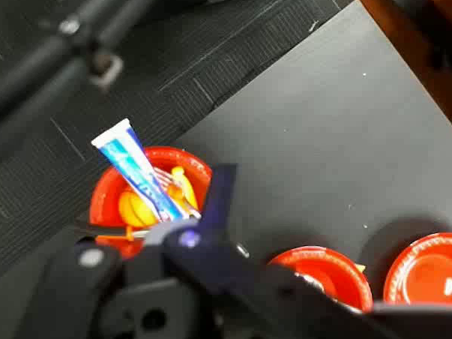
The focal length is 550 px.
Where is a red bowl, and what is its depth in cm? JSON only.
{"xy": [446, 271], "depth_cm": 82.7}
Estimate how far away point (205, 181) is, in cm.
74.0
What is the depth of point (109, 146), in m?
0.682
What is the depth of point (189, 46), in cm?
149.4
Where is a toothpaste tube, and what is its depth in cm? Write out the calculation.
Position in the image: (119, 145)
Opposite edges: (109, 129), (161, 220)
Size in pixels = √((161 − 109)² + (220 − 129)²) = 105 px
Actual size ≈ 13.3 cm
Depth = focal length × actual size ÷ size in pixels = 550 × 13.3 ÷ 105 = 69.7 cm
